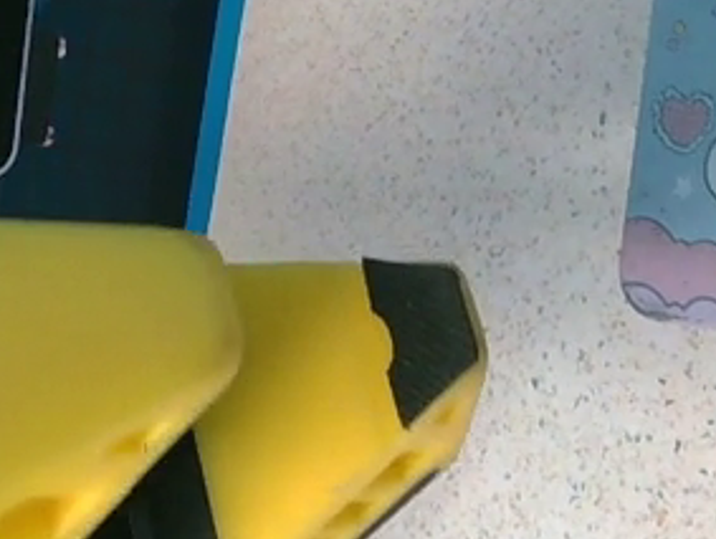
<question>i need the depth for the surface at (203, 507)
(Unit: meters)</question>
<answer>0.159 m</answer>
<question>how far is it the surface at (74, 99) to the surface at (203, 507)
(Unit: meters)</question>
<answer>0.650 m</answer>
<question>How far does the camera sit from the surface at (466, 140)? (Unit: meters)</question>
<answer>0.463 m</answer>
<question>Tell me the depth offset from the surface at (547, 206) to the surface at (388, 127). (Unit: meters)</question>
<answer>0.115 m</answer>
